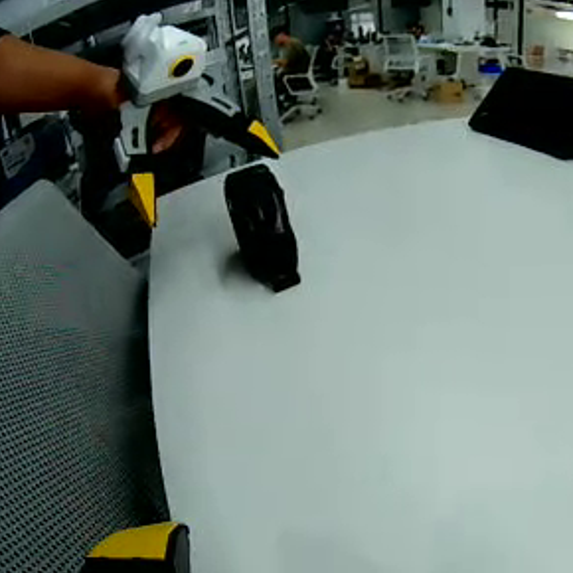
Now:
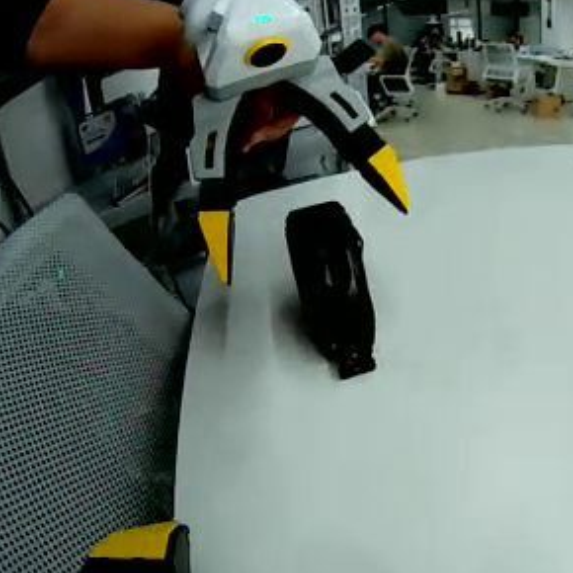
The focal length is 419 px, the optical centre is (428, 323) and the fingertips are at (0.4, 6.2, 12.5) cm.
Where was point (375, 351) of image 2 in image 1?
[299, 270]
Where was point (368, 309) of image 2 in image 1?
[292, 240]
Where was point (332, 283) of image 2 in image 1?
[263, 218]
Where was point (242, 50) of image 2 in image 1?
[166, 64]
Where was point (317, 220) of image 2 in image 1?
[247, 180]
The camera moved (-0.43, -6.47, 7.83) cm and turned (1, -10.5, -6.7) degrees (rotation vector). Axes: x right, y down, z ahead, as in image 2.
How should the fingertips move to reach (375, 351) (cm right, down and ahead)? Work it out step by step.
Match in image 1: (299, 270)
Lens distortion: small
With the camera's turn undone = (299, 270) rotated by (-1, 10.5, 6.7) degrees = (386, 269)
Shift in y = 269 − 351 = -82 px
Pixels from centre = 269 − 323 = -54 px
Depth = (focal length × move down − pixels from centre × move ahead) ÷ shift = (419 × (-6.47) − (-54) × 7.83) ÷ (-82) = (-2710.93 − (-422.82)) ÷ (-82) = -2288.11 ÷ (-82) = 27.9 cm
Right of the camera = (x − centre x) × depth ÷ focal length = (375 − 428) × 27.9 ÷ 419 = -3.5 cm
Down from the camera = (y − centre y) × depth ÷ focal length = (351 − 323) × 27.9 ÷ 419 = 1.9 cm
From the fingertips = (right, down, depth) − fingertips = (-3.5, 1.9, 27.9) − (0.4, 6.2, 12.5) = (-3.9, -4.3, 15.4) cm
Between the fingers? no
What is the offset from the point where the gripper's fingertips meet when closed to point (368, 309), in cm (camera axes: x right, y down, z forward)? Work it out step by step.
Match in image 1: (292, 240)
Lens distortion: too large to triangulate
Depth ≈ 26.4 cm
Right of the camera = (x − centre x) × depth ÷ focal length = (368 − 428) × 26.4 ÷ 419 = -3.8 cm
Down from the camera = (y − centre y) × depth ÷ focal length = (309 − 323) × 26.4 ÷ 419 = -0.9 cm
From the fingertips = (right, down, depth) − fingertips = (-3.8, -0.9, 26.4) − (0.4, 6.2, 12.5) = (-4.2, -7.1, 13.9) cm
Between the fingers? no
